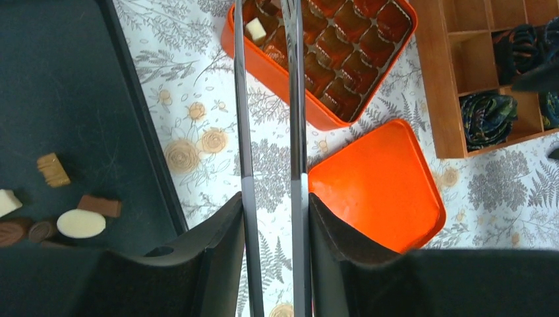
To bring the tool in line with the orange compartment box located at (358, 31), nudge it right.
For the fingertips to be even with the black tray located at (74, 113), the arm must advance 14.0 cm.
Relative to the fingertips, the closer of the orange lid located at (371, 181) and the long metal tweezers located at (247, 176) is the long metal tweezers.
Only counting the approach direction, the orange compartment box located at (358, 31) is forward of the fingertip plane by 26.8 cm.
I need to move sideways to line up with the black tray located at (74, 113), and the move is 20.9 cm to the left.
